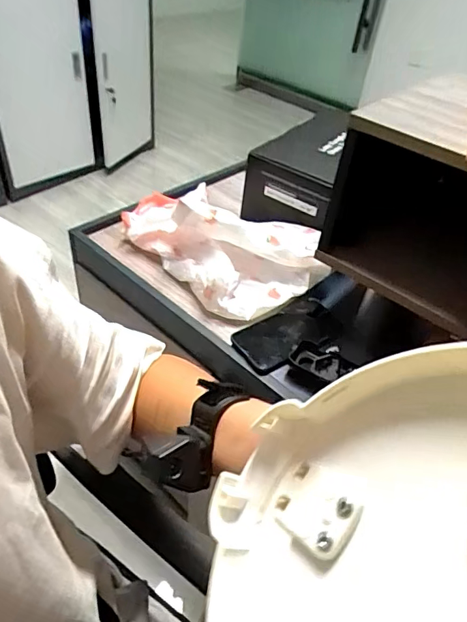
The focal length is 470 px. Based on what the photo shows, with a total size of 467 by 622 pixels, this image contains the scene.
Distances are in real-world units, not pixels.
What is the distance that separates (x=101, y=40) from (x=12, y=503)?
1.997 meters

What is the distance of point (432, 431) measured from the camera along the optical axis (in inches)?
8.13

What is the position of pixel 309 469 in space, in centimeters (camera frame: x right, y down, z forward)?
(3.6, 7.6, 22.3)

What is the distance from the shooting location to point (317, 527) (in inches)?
8.11

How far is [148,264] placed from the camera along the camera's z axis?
0.810 m

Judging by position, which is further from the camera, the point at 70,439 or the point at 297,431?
the point at 70,439

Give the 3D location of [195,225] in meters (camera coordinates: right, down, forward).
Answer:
(-0.061, -0.136, 0.746)

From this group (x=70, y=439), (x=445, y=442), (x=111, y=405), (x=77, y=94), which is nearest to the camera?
(x=445, y=442)

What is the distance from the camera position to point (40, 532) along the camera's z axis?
0.964 feet

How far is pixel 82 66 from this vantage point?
1.816m

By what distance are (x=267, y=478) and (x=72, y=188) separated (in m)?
2.235

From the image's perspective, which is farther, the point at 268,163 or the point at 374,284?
the point at 268,163

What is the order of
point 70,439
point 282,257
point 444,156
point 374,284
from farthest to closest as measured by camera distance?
point 282,257 → point 374,284 → point 444,156 → point 70,439

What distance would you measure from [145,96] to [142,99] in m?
0.032

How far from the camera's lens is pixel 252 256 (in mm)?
796

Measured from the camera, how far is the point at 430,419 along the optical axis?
0.206m

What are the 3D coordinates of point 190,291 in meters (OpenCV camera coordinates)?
(-0.068, -0.032, 0.745)

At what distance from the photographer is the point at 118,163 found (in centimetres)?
225.6

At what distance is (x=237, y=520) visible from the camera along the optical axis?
0.227m

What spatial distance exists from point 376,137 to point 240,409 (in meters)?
0.356

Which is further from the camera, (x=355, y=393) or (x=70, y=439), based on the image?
(x=70, y=439)

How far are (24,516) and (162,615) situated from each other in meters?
0.350

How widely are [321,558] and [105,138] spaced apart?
2161mm
